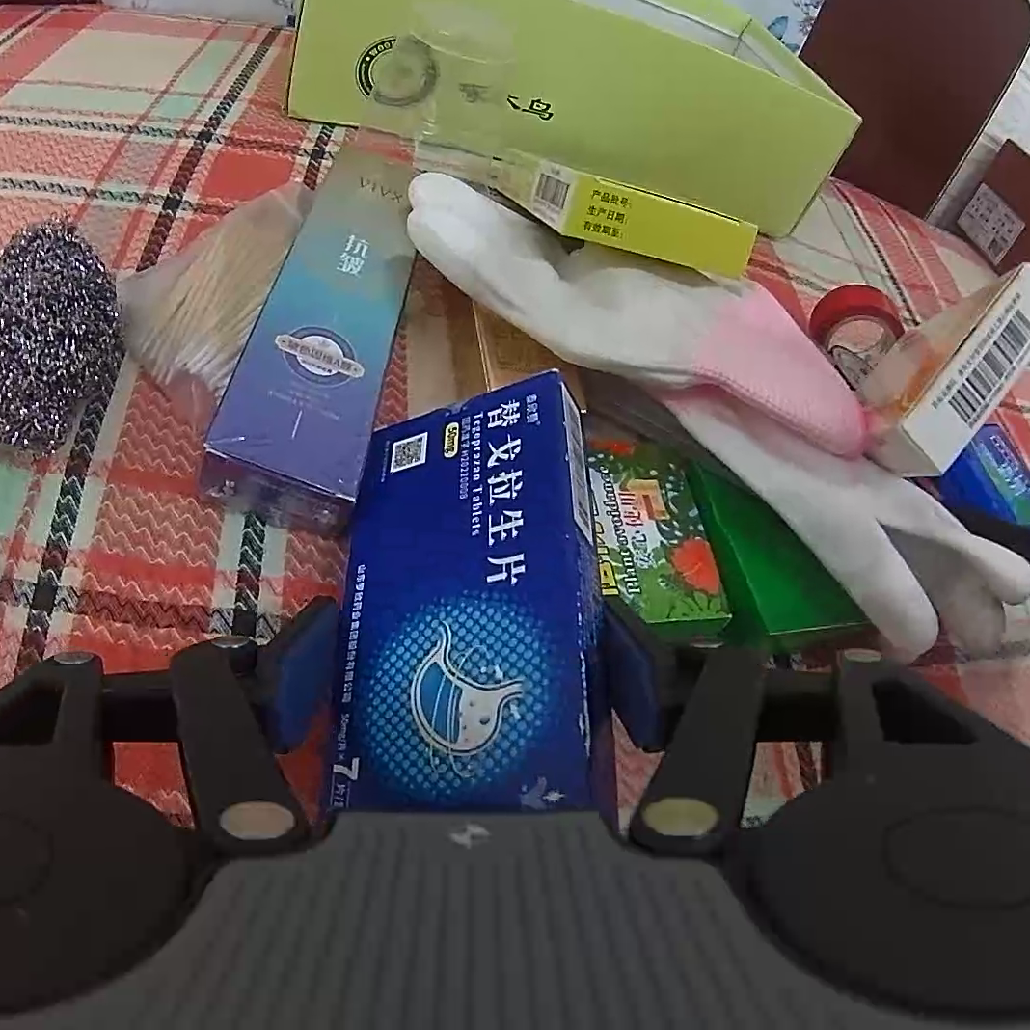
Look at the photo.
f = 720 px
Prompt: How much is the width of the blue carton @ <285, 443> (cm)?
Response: about 3.7 cm

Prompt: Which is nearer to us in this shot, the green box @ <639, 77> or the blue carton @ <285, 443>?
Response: the blue carton

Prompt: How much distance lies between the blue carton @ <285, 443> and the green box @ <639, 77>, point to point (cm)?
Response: about 24.2 cm

